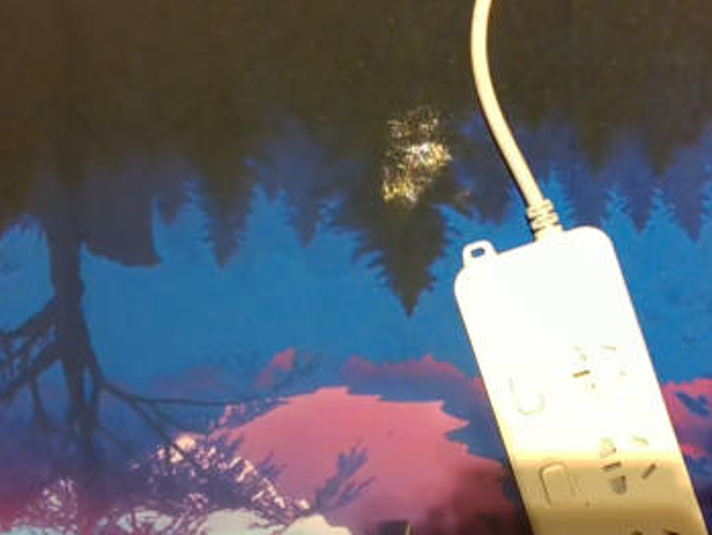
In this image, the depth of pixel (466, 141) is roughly 0.43 metres.
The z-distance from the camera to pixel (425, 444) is 0.42 metres.
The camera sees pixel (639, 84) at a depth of 0.42 metres.
